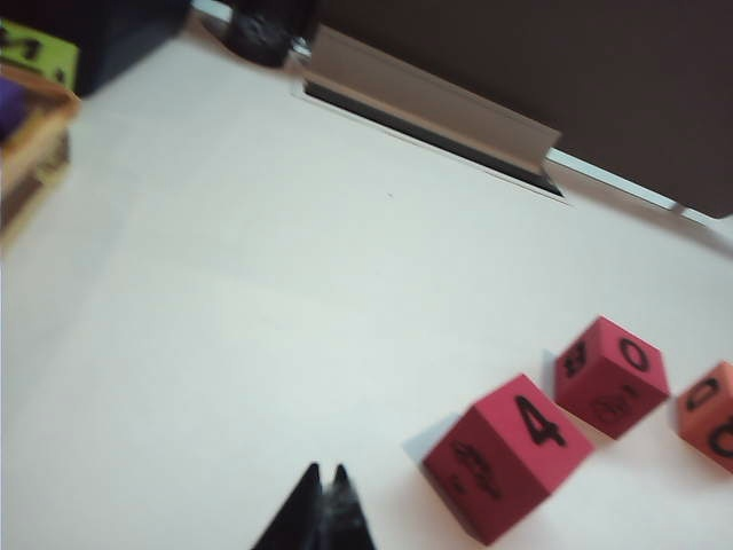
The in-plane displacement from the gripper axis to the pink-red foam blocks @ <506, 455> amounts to 67 mm right and 104 mm down.
